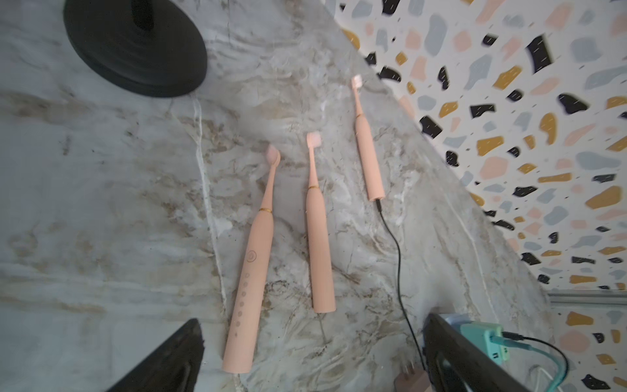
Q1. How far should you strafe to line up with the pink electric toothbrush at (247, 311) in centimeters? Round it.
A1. Compared with the fingertips, the pink electric toothbrush at (247, 311) sits off to the side by 5 cm to the left.

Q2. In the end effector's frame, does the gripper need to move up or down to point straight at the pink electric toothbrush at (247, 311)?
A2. To aim directly at the pink electric toothbrush at (247, 311), the end effector must shift, in its own frame, down.

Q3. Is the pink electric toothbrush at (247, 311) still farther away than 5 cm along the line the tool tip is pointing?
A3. yes

